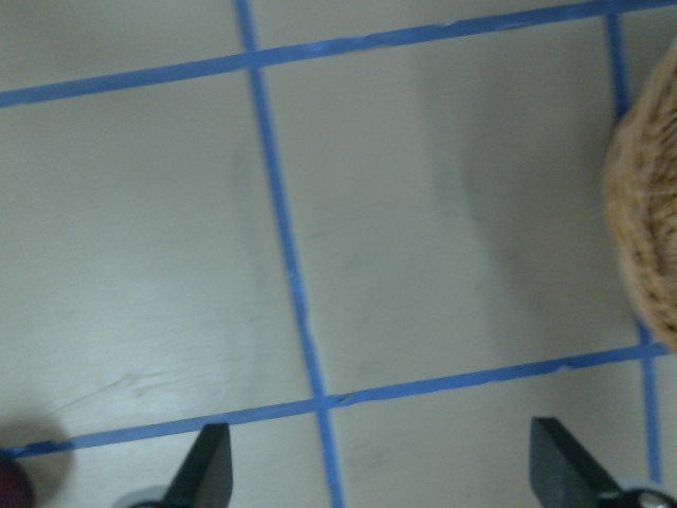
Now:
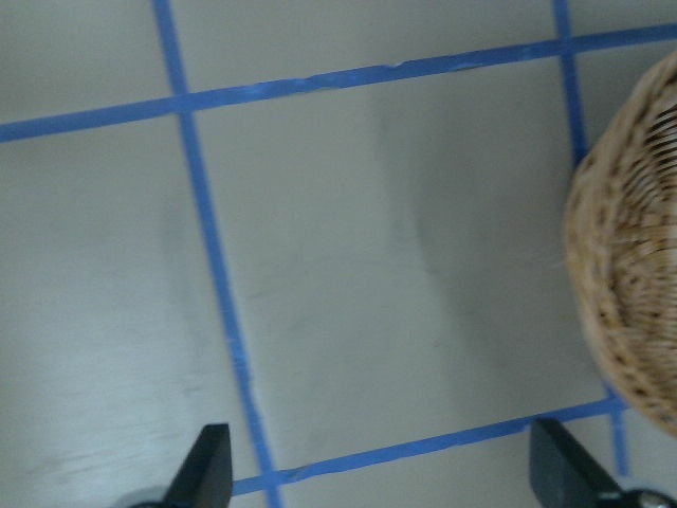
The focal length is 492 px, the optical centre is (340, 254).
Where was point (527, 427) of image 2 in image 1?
[561, 367]
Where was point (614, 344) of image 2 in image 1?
[648, 281]
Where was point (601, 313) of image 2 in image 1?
[637, 252]
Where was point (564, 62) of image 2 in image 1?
[608, 22]
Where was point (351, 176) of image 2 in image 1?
[403, 127]
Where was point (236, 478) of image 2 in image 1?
[291, 401]
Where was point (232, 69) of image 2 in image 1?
[297, 27]
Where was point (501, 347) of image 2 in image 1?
[539, 292]
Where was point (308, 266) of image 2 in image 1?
[361, 210]
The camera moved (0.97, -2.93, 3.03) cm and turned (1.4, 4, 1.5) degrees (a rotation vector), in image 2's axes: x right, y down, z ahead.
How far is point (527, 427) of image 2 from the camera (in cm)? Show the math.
In image 1: (561, 367)
Lens distortion: small
Without the rotation = (561, 367) rotated by (-1.4, -4, -1.5) degrees = (525, 371)
Parallax in y = 371 - 427 = -56 px
Pixels from centre = 371 - 254 = 117 px
Depth = (focal length · move down - pixels from centre · move ahead) / parallax = (492 · (-2.93) - 117 · 3.03) / (-56) = (-1441.56 - 354.51) / (-56) = -1796.07 / (-56) = 32.1 cm
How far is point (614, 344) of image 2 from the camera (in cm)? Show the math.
In image 1: (648, 281)
Lens distortion: small
Without the rotation = (648, 281) rotated by (-1.4, -4, -1.5) degrees = (603, 284)
Parallax in y = 284 - 344 = -60 px
Pixels from centre = 284 - 254 = 30 px
Depth = (focal length · move down - pixels from centre · move ahead) / parallax = (492 · (-2.93) - 30 · 3.03) / (-60) = (-1441.56 - 90.9) / (-60) = -1532.46 / (-60) = 25.5 cm
